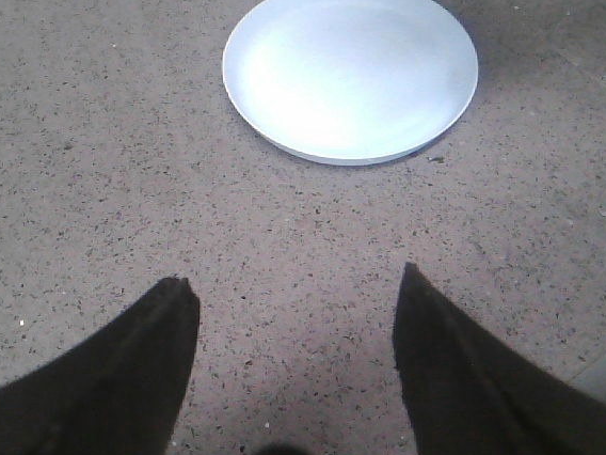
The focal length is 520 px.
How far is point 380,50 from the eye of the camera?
0.400 m

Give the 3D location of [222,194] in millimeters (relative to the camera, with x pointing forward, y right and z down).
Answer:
(342, -53, -21)

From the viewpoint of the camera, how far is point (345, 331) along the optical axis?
0.296 m

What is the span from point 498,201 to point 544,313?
74 millimetres

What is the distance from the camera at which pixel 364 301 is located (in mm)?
304

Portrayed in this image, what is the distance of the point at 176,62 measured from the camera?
40.5cm

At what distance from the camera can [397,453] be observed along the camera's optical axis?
0.265 m

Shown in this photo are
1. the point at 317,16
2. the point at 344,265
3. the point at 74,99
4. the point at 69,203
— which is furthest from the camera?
the point at 317,16

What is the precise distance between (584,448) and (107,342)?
7.0 centimetres

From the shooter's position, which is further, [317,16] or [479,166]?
[317,16]

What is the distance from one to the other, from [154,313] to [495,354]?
0.060 metres

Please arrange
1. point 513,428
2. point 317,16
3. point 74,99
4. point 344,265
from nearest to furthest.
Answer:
point 513,428 → point 344,265 → point 74,99 → point 317,16

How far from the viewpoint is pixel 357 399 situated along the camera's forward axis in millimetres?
278

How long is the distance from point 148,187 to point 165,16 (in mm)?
174

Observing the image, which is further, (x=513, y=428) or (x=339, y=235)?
(x=339, y=235)

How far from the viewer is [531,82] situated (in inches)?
15.18

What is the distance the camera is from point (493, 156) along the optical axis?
1.157ft

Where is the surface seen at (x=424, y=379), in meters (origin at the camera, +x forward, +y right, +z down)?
(0.105, 0.024, 0.030)

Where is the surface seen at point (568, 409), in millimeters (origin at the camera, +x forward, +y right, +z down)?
(73, 36, 24)

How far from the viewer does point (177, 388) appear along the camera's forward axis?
109 millimetres

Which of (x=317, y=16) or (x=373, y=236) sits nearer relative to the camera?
(x=373, y=236)

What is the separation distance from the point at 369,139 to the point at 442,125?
4.9cm

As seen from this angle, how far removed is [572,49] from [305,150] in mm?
229
